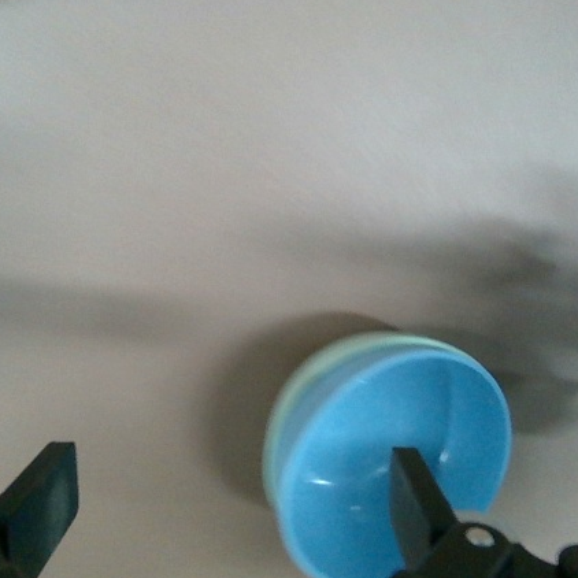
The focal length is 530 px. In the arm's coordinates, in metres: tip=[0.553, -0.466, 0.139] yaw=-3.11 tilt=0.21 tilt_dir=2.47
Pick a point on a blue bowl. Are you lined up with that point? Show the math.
Blue bowl: at (377, 392)
Going straight down, the gripper lands at: (209, 330)
Error right in the image: about 0.095 m
Error up in the image: about -0.040 m
Image right, in the arm's axes = (cos(yaw), sin(yaw)) = (cos(-3.11), sin(-3.11)) = (-1.000, -0.032)
Image up, in the arm's axes = (-sin(yaw), cos(yaw)) = (0.032, -1.000)
Move = error right * image right + error up * image up = 0.095 * (-1.000, -0.032) + (-0.040) * (0.032, -1.000) = (-0.096, 0.037) m
New position = tip + move = (0.553, -0.466) + (-0.096, 0.037) = (0.457, -0.429) m
Length of the move = sqrt((-0.096)^2 + 0.037^2) = 0.103 m
Lined up (within 0.02 m)? 0.103 >= 0.02, so no
